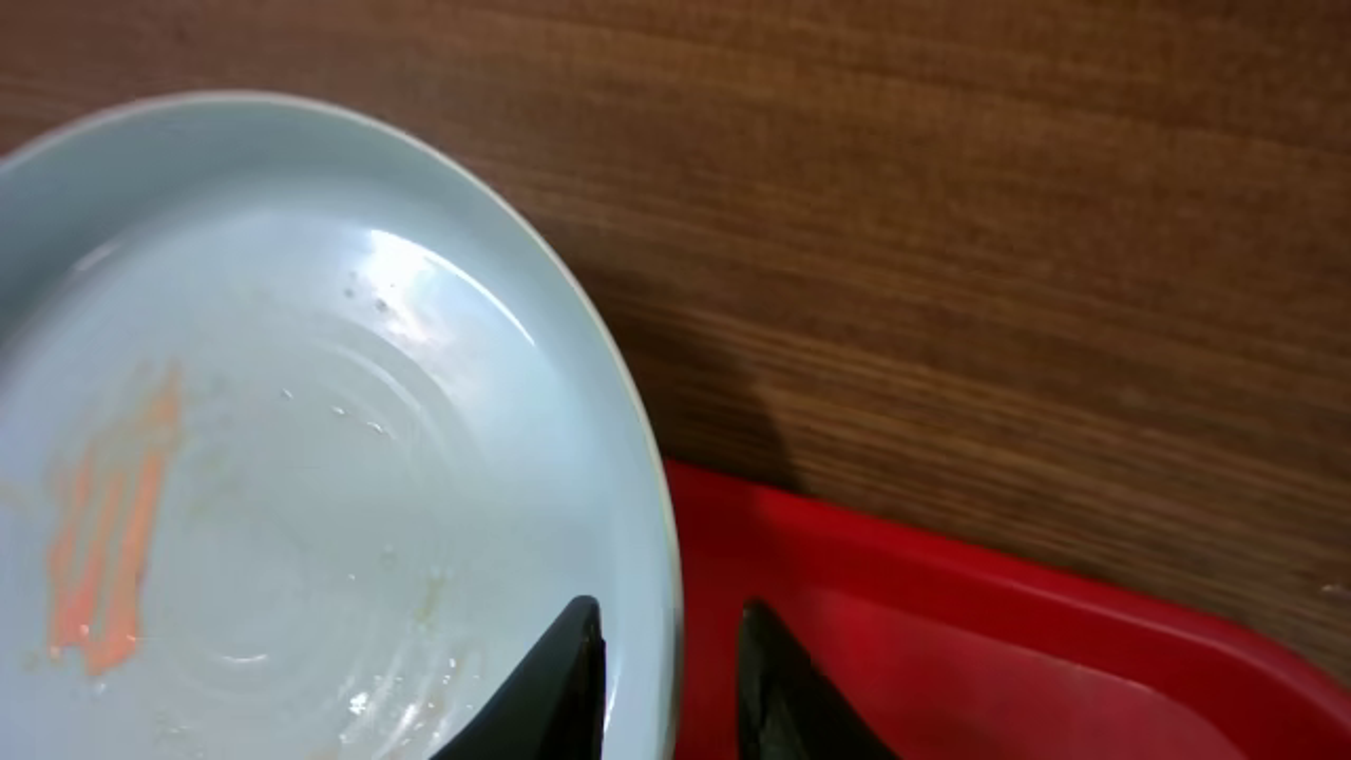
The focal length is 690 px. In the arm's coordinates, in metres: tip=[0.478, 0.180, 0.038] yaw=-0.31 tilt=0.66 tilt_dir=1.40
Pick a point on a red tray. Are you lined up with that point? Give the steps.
Red tray: at (1001, 661)
Where the gripper would land, going straight down: (691, 599)
Offset right in the picture ≈ 0.058 m
Offset up in the picture ≈ -0.010 m
Picture right, in the arm's axes = (cos(yaw), sin(yaw)) = (cos(-0.31), sin(-0.31)) = (0.952, -0.305)
Picture up, in the arm's axes = (-sin(yaw), cos(yaw)) = (0.305, 0.952)
Move = offset right × picture right + offset up × picture up = 0.058 × (0.952, -0.305) + (-0.010) × (0.305, 0.952) = (0.052, -0.027) m
Goal = tip + move = (0.478, 0.180) + (0.052, -0.027) = (0.530, 0.153) m
Distance to move = √(0.052² + (-0.027)²) = 0.059 m
Lined up (within 0.02 m)? 0.059 ≥ 0.02, so no
